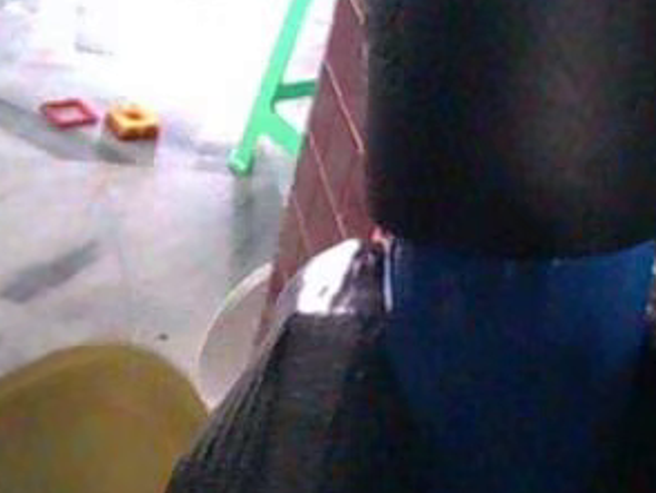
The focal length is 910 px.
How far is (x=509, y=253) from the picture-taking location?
0.062m

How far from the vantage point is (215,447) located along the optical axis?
0.067 m

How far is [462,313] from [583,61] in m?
0.020

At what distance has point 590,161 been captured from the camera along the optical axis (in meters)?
0.060

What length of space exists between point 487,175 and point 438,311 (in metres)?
0.011

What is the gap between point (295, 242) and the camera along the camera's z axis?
2.011 ft

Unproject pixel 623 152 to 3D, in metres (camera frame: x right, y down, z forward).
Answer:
(0.020, -0.006, 0.060)

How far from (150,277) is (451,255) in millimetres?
1110

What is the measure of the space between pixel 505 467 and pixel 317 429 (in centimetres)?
1.6

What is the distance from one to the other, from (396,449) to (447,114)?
25 millimetres

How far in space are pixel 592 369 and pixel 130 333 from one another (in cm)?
103.7

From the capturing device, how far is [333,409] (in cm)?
6.6

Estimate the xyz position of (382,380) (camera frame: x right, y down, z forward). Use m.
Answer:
(0.004, 0.010, 0.070)

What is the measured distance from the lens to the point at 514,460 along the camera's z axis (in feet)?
0.228

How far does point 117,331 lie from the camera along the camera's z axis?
3.515ft

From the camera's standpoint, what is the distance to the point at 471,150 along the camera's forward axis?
0.061m

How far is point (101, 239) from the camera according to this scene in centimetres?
119.3

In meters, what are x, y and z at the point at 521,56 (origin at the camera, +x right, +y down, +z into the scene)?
(0.013, -0.012, 0.058)
